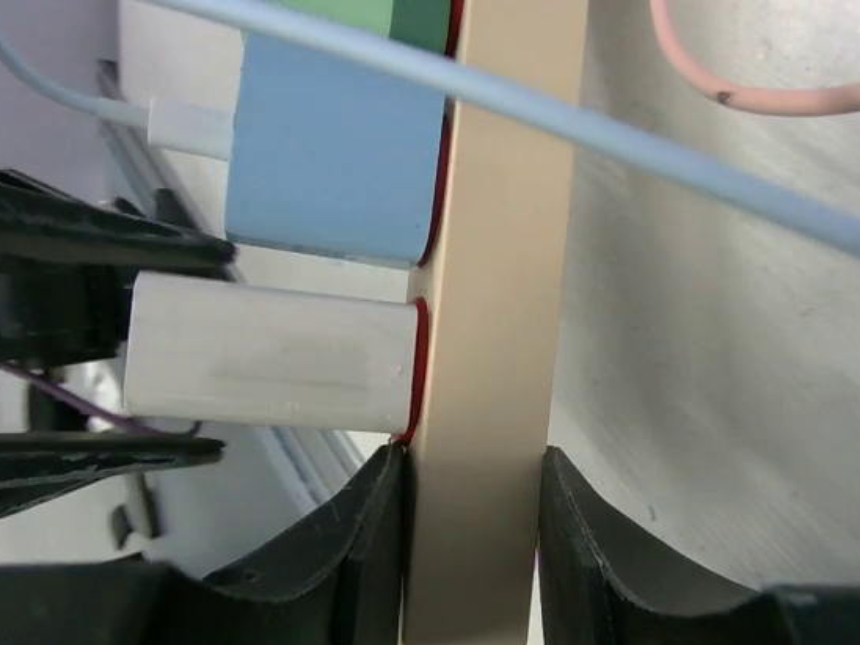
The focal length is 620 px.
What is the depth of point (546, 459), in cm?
13.4
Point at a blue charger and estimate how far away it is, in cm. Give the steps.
Pixel: (335, 140)
Edge pixels: (234, 136), (437, 167)
Apparent span = √((437 − 234)² + (167 − 136)²) = 205 px
Real span ≈ 4.1 cm
Depth = focal length × real span ÷ apparent span = 620 × 4.1 ÷ 205 = 12.4 cm
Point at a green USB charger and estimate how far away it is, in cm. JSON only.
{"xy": [419, 24], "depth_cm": 12.9}
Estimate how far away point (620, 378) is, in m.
0.206
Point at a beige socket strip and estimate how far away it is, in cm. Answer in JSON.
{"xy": [488, 283], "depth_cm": 13.1}
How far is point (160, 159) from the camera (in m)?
0.521
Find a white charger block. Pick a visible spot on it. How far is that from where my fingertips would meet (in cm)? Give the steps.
Where the fingertips would meet: at (472, 461), depth ≈ 14.9 cm
White charger block: at (220, 352), depth ≈ 12.3 cm
Forward = object depth − fingertip depth = 12.3 − 14.9 = -2.6 cm
Right of the fingertips ≈ -5.0 cm
Down from the fingertips ≈ -2.5 cm
Distance = √(forward² + right² + down²) = √((-2.6)² + (-5.0)² + (-2.5)²) = 6.2 cm
